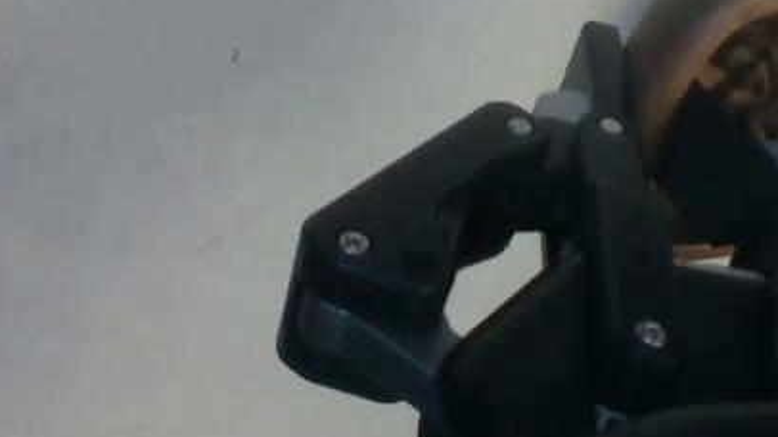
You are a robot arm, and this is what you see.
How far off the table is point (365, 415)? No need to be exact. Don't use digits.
zero centimetres
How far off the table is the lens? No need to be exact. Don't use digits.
thirty-eight centimetres
